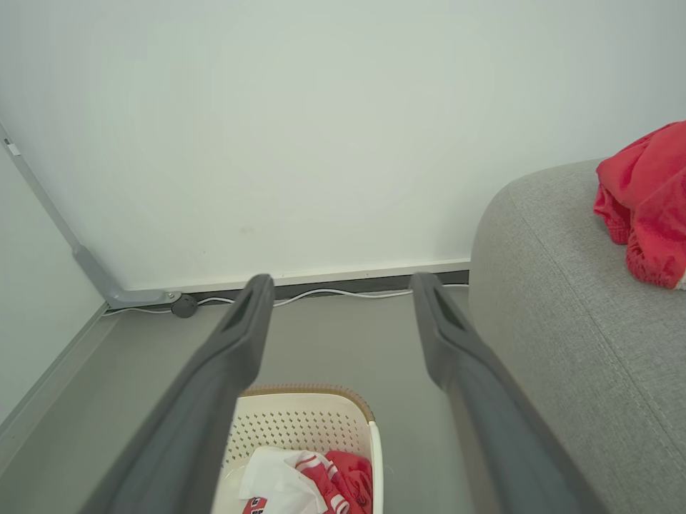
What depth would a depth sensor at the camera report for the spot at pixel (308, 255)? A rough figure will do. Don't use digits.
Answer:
seventy-four centimetres
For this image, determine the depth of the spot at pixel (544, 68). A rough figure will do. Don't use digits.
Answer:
fifty-two centimetres
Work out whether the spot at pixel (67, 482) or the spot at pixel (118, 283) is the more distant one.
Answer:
the spot at pixel (118, 283)
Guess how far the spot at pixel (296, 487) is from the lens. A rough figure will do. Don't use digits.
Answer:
forty-one centimetres
